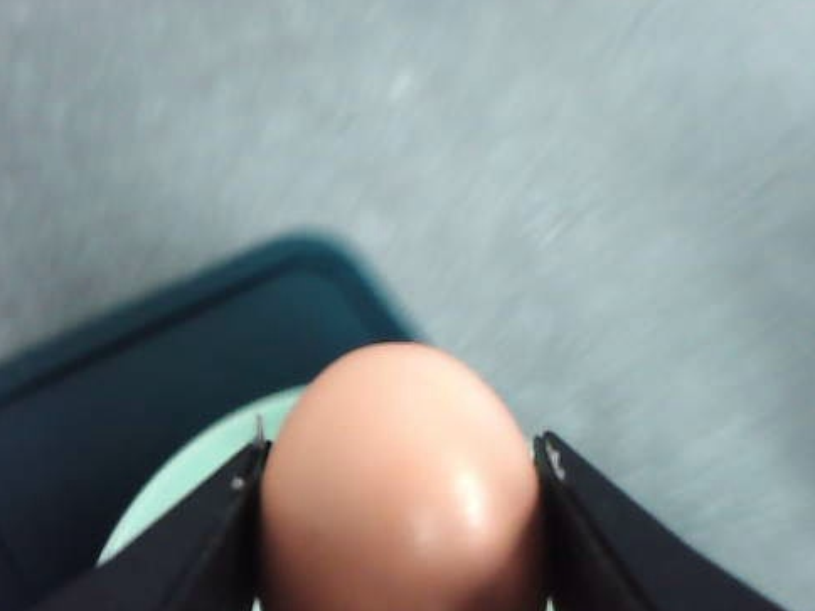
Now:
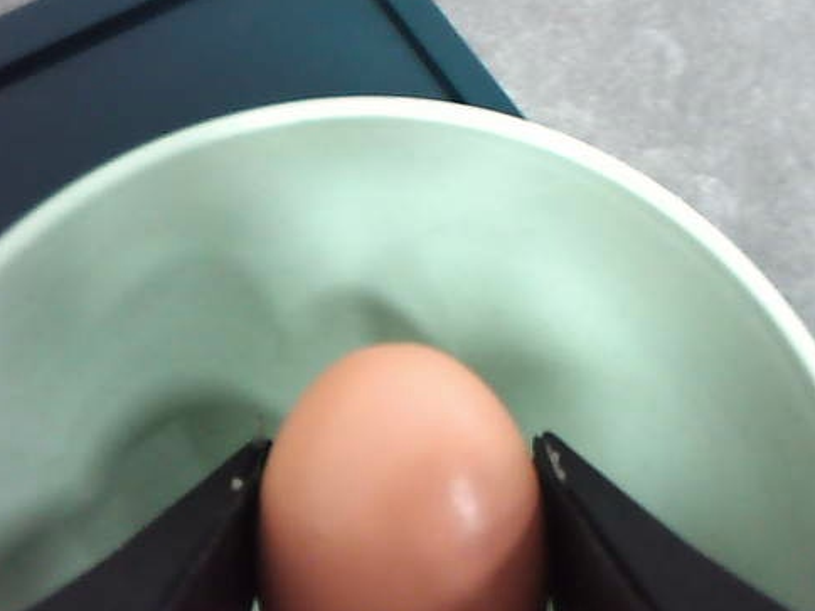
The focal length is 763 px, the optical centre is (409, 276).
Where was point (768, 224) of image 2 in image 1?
[596, 441]
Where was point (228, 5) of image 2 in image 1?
[262, 296]
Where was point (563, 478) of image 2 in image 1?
on the gripper
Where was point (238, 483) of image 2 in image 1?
on the gripper
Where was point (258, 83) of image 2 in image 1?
[278, 345]
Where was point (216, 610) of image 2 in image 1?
on the gripper
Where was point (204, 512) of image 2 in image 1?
on the gripper
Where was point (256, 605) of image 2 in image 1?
on the gripper
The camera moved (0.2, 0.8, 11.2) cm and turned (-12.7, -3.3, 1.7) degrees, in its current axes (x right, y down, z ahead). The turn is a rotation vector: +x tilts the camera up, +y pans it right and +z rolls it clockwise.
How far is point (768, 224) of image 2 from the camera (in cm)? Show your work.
Match in image 1: (596, 441)
Lens distortion: small
Corrected for the turn = (596, 441) rotated by (12.7, 3.3, -1.7) degrees = (641, 264)
Shift in x = 641 - 768 = -127 px
Pixels from centre = 641 - 409 = 232 px
Depth = (focal length * move right - pixels from centre * move ahead) / shift = (763 * 0.2 - 232 * 11.2) / (-127) = (152.6 - 2598.4) / (-127) = -2445.8 / (-127) = 19.3 cm
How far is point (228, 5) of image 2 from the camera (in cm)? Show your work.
Match in image 1: (262, 296)
Lens distortion: small
Corrected for the turn = (262, 296) rotated by (12.7, 3.3, -1.7) degrees = (303, 129)
Shift in y = 129 - 5 = 124 px
Pixels from centre = 129 - 276 = -147 px
Depth = (focal length * move down - pixels from centre * move ahead) / shift = (763 * 0.8 - (-147) * 11.2) / 124 = (610.4 - (-1646.4)) / 124 = 2256.8 / 124 = 18.2 cm
